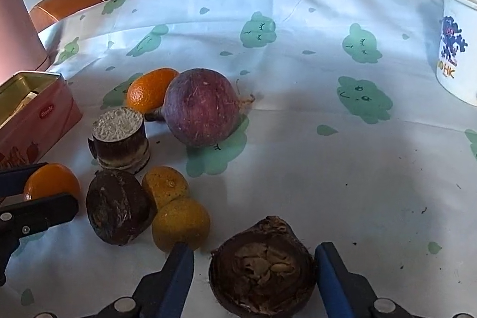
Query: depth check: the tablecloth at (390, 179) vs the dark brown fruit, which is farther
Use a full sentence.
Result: Comparing the tablecloth with the dark brown fruit, the object at greater depth is the tablecloth.
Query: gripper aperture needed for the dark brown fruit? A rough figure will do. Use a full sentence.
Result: In reality, the dark brown fruit is 4 cm wide.
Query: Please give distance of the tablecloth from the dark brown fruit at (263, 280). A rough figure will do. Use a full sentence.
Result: The direct distance between the tablecloth and the dark brown fruit works out to 10 cm.
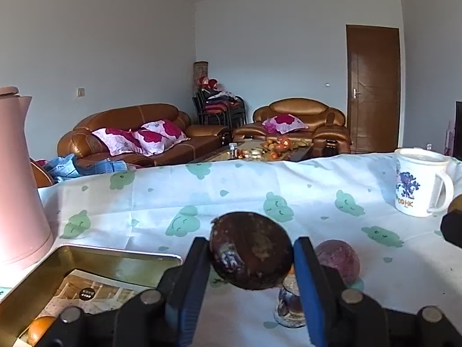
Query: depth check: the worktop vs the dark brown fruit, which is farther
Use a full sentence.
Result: Comparing the worktop with the dark brown fruit, the object at greater depth is the worktop.
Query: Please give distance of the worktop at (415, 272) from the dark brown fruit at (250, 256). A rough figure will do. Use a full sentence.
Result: The direct distance between the worktop and the dark brown fruit works out to 24 cm.
